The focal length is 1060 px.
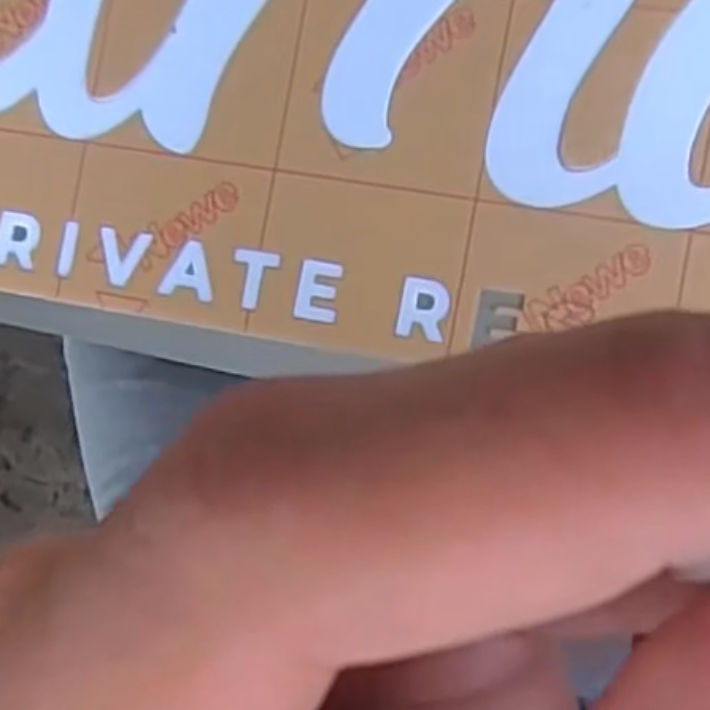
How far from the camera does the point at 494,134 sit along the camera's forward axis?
51.1 centimetres

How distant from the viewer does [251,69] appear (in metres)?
0.53

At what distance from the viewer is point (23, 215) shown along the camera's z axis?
1.770ft

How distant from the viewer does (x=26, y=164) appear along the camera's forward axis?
0.54 metres

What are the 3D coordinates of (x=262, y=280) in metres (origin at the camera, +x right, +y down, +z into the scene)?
(-0.046, -0.037, 0.520)

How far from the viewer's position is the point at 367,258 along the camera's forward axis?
0.52 m

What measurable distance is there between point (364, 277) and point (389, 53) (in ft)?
0.36

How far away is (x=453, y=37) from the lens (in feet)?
1.70

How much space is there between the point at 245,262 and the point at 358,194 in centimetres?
6.4

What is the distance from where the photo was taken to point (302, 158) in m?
0.52

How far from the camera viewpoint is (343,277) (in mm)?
516

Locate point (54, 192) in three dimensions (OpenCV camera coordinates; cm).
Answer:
(-15.5, -8.3, 53.7)

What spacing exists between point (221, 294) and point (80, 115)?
118 millimetres

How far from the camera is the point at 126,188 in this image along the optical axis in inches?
20.91

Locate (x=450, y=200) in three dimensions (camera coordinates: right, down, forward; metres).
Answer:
(0.045, -0.074, 0.512)
